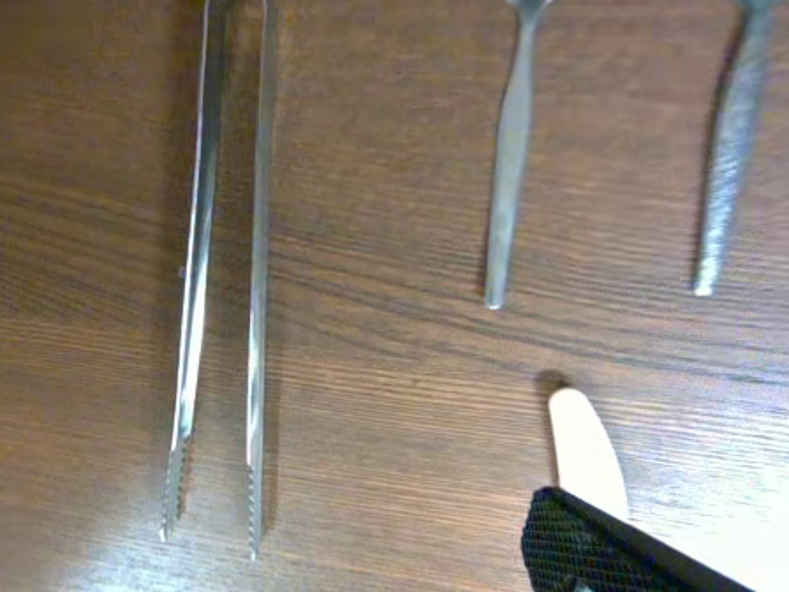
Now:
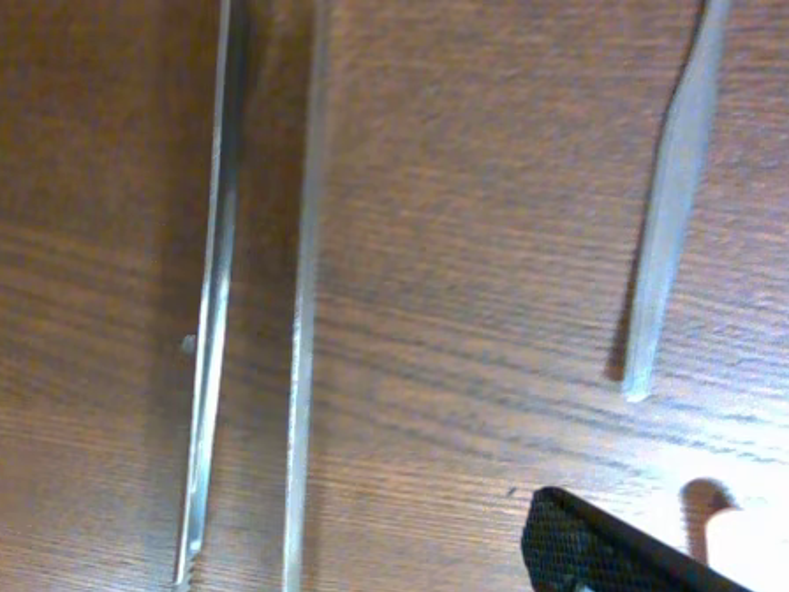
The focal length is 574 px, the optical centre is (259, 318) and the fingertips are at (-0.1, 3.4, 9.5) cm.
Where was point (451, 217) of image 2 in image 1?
[363, 179]
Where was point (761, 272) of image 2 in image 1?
[573, 215]
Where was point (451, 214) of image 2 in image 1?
[363, 177]
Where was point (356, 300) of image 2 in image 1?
[300, 239]
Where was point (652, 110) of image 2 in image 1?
[492, 102]
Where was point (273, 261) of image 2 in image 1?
[241, 210]
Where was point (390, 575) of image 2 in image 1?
[330, 451]
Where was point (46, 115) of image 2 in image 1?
[77, 103]
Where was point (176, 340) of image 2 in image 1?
[174, 270]
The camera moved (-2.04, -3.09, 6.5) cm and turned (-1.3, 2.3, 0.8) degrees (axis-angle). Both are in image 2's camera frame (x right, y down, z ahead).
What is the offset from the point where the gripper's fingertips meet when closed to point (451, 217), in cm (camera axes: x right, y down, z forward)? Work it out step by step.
Same point in image 1: (363, 179)
Lens distortion: small
Corrected for the turn = (363, 179) rotated by (1.3, -2.3, -0.8) degrees = (338, 165)
Disparity in x = 338 - 451 = -113 px
Pixels from centre = 338 - 259 = 79 px
Depth = (focal length · move right - pixels from centre · move ahead) / disparity = (574 · (-2.04) - 79 · 6.5) / (-113) = (-1170.96 - 513.5) / (-113) = -1684.46 / (-113) = 14.9 cm
Right of the camera = (x - centre x) · depth / focal length = (451 - 259) · 14.9 / 574 = 5.0 cm
Down from the camera = (y - centre y) · depth / focal length = (217 - 318) · 14.9 / 574 = -2.6 cm
From the fingertips = (right, down, depth) - fingertips = (5.0, -2.6, 14.9) - (-0.1, 3.4, 9.5) = (5.1, -6.0, 5.4) cm
Between the fingers? no
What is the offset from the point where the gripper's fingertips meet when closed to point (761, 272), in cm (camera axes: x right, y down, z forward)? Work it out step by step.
Same point in image 1: (573, 215)
Lens distortion: small
Corrected for the turn = (573, 215) rotated by (1.3, -2.3, -0.8) degrees = (543, 200)
Disparity in x = 543 - 761 = -218 px
Pixels from centre = 543 - 259 = 284 px
Depth = (focal length · move right - pixels from centre · move ahead) / disparity = (574 · (-2.04) - 284 · 6.5) / (-218) = (-1170.96 - 1846) / (-218) = -3016.96 / (-218) = 13.8 cm
Right of the camera ≈ 12.3 cm
Down from the camera ≈ -1.1 cm
From the fingertips = (right, down, depth) - fingertips = (12.3, -1.1, 13.8) - (-0.1, 3.4, 9.5) = (12.4, -4.5, 4.3) cm
Between the fingers? no
